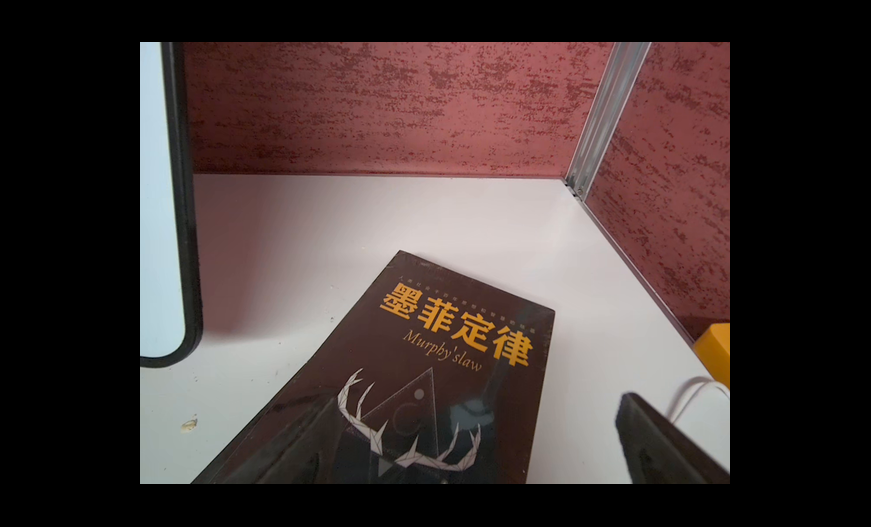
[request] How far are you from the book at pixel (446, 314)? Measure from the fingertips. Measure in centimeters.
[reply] 13.9
